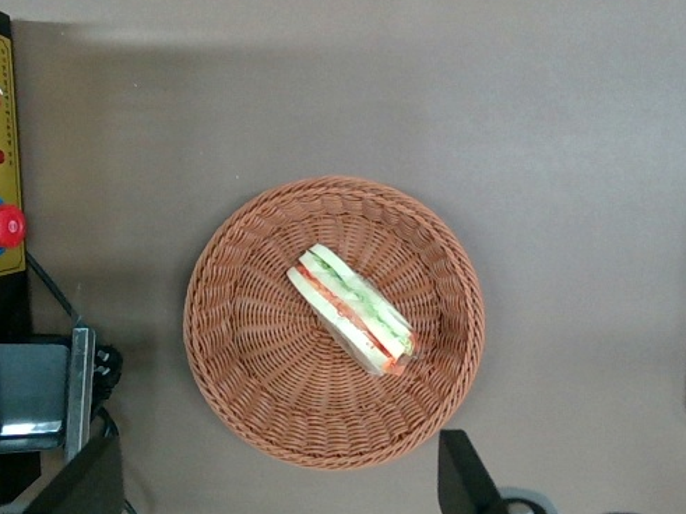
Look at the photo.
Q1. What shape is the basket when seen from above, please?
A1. It is round.

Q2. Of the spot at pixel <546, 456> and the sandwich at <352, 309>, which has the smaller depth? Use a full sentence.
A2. Measured from the camera, the closer of the spot at pixel <546, 456> and the sandwich at <352, 309> is the sandwich at <352, 309>.

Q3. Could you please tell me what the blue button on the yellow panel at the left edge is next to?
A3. The large button on the yellow panel is actually red rather than blue, and it sits near the panel's lower end.

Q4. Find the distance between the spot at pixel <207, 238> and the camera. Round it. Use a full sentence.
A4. Measured from the camera, the spot at pixel <207, 238> is 0.58m away.

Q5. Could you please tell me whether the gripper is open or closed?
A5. It is open.

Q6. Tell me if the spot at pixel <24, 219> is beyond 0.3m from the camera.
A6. Yes.

